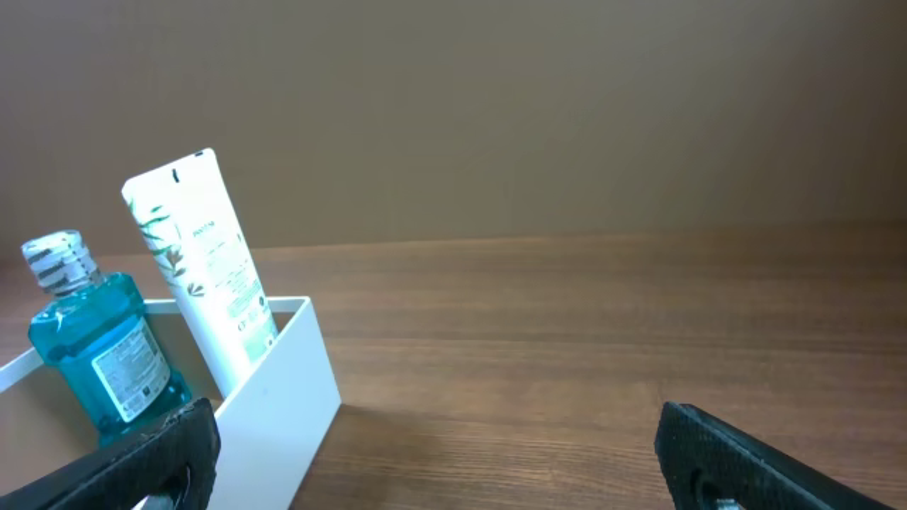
tool tip to the blue bottle along axis = 176 mm
the blue bottle horizontal offset from tool tip = Left: 237 mm
